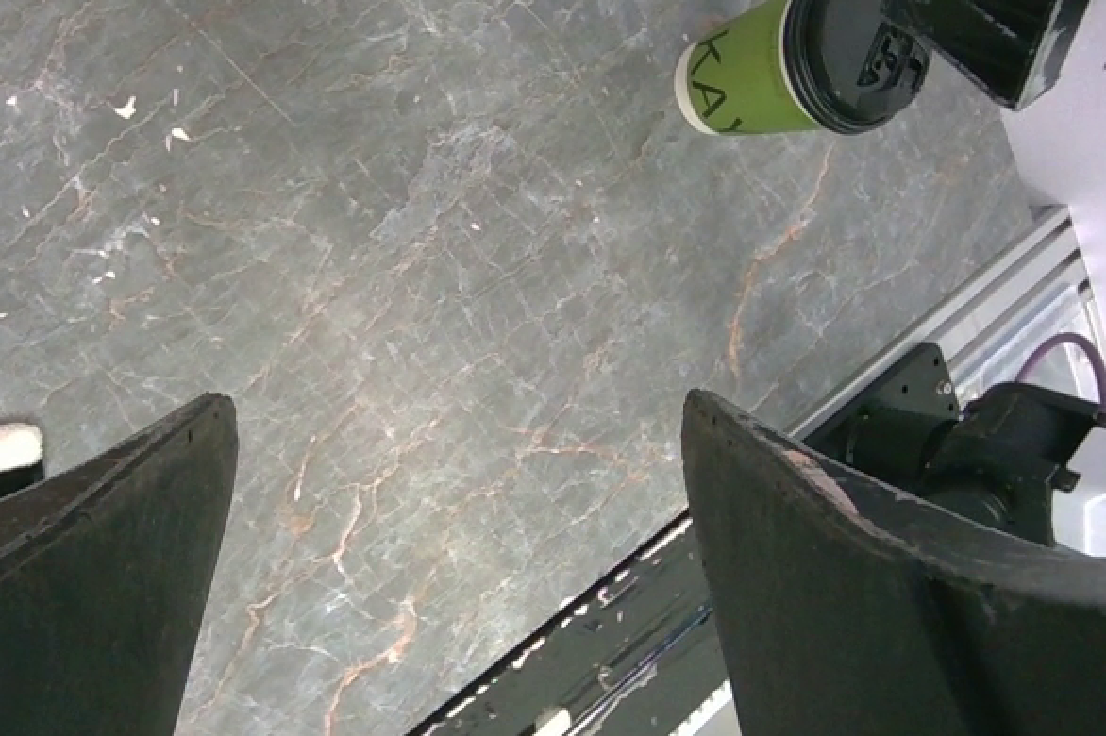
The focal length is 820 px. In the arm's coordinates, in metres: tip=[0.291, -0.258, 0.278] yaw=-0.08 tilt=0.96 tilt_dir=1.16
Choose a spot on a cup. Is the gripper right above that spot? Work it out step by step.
Cup: at (804, 66)
Spot straight below the gripper: (223, 346)
Error right in the image ~ 0.263 m
Error up in the image ~ 0.137 m
Image right, in the arm's axes = (cos(yaw), sin(yaw)) = (cos(-0.08), sin(-0.08)) = (0.997, -0.080)
Image up, in the arm's axes = (-sin(yaw), cos(yaw)) = (0.080, 0.997)
Move = error right * image right + error up * image up = 0.263 * (0.997, -0.080) + 0.137 * (0.080, 0.997) = (0.273, 0.116) m
Goal = tip + move = (0.291, -0.258) + (0.273, 0.116) = (0.564, -0.142) m
Distance to move = sqrt(0.273**2 + 0.116**2) = 0.297 m
Lined up (within 0.02 m)? 0.297 >= 0.02, so no
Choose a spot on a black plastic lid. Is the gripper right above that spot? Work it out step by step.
Black plastic lid: at (855, 61)
Spot straight below the gripper: (223, 346)
Error right in the image ~ 0.288 m
Error up in the image ~ 0.141 m
Image right, in the arm's axes = (cos(yaw), sin(yaw)) = (cos(-0.08), sin(-0.08)) = (0.997, -0.080)
Image up, in the arm's axes = (-sin(yaw), cos(yaw)) = (0.080, 0.997)
Move = error right * image right + error up * image up = 0.288 * (0.997, -0.080) + 0.141 * (0.080, 0.997) = (0.298, 0.118) m
Goal = tip + move = (0.291, -0.258) + (0.298, 0.118) = (0.589, -0.140) m
Distance to move = sqrt(0.298**2 + 0.118**2) = 0.321 m
Lined up (within 0.02 m)? 0.321 >= 0.02, so no
